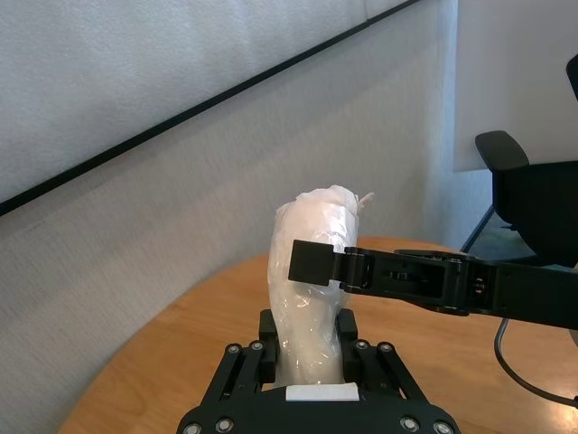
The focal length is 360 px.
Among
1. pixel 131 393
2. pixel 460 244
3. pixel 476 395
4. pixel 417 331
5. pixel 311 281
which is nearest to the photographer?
pixel 311 281

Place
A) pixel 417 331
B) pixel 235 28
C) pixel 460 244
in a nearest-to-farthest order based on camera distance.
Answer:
pixel 417 331, pixel 235 28, pixel 460 244

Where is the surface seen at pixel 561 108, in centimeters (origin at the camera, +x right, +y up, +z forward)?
(68.6, 27.7, 87.1)

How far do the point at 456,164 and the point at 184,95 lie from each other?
3.098 feet

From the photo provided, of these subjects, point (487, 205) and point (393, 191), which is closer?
point (393, 191)

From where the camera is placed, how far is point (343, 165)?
781 millimetres

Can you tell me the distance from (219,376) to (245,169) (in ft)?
1.601

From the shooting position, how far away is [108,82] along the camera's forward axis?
403 millimetres

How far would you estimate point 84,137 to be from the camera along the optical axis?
398 mm

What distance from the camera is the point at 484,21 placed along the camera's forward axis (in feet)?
2.920

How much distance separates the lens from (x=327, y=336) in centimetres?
15.4

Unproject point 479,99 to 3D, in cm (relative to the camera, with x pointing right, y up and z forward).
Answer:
(54.5, 34.1, 98.6)

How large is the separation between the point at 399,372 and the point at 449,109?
115.7 centimetres

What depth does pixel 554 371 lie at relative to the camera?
1.025 feet

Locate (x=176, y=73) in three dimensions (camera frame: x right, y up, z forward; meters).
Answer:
(-0.140, 0.190, 0.455)

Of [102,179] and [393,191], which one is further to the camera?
[393,191]

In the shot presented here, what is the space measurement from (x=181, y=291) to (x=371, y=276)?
0.467 metres

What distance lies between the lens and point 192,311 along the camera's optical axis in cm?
51.6

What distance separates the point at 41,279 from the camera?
41.5 centimetres

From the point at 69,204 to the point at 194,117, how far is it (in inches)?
7.97

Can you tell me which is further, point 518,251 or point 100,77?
point 518,251

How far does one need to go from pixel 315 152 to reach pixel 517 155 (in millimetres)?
591

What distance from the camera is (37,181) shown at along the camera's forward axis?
0.376 m
